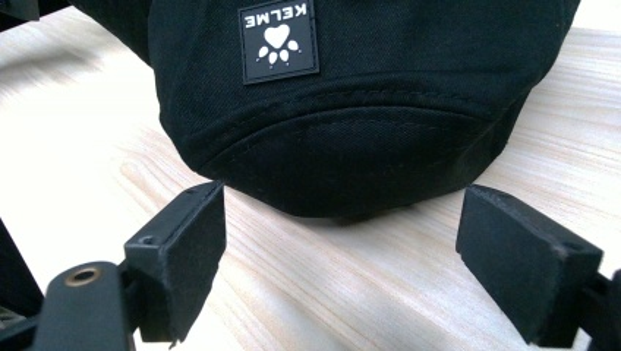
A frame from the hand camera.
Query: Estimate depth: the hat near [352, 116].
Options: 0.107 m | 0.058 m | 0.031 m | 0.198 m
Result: 0.107 m
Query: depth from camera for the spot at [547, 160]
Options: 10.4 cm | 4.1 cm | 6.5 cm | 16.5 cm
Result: 16.5 cm
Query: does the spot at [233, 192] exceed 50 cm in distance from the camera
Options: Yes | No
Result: No
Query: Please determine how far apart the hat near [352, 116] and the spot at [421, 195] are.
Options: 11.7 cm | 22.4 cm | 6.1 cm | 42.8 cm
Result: 6.1 cm
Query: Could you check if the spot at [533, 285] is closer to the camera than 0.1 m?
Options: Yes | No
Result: Yes
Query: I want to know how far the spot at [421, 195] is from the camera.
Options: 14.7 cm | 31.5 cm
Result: 14.7 cm
